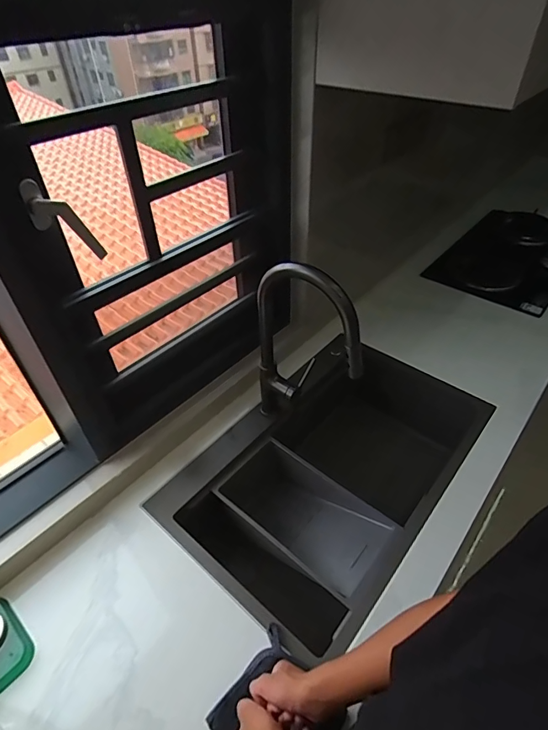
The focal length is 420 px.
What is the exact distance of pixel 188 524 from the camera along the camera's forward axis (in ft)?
2.966

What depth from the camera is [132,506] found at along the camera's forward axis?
87.0 cm

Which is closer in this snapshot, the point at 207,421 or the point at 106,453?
the point at 106,453

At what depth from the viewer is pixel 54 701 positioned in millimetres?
642

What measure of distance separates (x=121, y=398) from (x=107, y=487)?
195 millimetres

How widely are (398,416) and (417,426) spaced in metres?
0.069

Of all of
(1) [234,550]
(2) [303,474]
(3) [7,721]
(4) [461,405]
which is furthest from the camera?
(4) [461,405]

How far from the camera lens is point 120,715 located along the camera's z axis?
0.625m

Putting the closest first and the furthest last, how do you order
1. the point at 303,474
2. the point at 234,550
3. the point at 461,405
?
the point at 234,550
the point at 303,474
the point at 461,405

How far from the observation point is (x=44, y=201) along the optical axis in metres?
0.613

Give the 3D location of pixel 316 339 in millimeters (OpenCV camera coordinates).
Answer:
(129, -79, 1274)

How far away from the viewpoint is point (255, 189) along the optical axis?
919mm

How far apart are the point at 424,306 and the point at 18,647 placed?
1313 mm

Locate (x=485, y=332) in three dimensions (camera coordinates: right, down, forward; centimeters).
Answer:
(67.7, -10.4, 133.6)

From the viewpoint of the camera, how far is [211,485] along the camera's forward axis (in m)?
0.924

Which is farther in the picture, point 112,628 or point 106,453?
point 106,453

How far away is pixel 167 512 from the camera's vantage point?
0.861 metres

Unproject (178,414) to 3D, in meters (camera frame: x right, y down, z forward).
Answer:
(-0.231, 0.121, 1.005)

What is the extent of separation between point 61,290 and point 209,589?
57.9cm

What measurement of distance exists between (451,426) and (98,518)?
1.004 metres

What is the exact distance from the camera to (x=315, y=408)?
4.123 ft

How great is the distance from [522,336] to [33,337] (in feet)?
4.516
